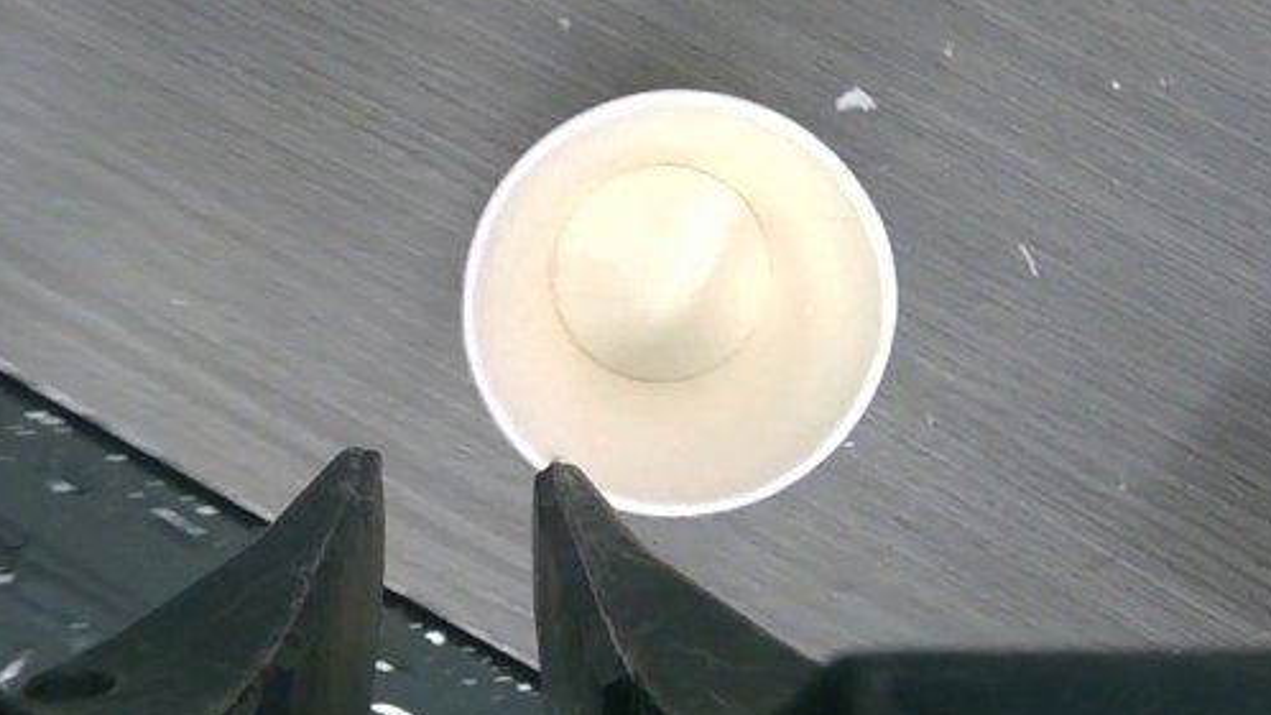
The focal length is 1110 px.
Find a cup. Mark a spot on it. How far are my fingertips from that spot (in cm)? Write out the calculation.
Where the fingertips would meet: at (454, 488), depth ≈ 14.9 cm
Cup: at (682, 264), depth ≈ 31.0 cm
Ahead = object depth − fingertip depth = 31.0 − 14.9 = 16.1 cm
Right of the fingertips ≈ 6.1 cm
Down from the fingertips ≈ -4.3 cm
Total distance = √(ahead² + right² + down²) = √(16.1² + 6.1² + (-4.3)²) = 17.7 cm
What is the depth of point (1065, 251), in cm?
30.2
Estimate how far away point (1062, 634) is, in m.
0.318
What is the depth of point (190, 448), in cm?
34.2
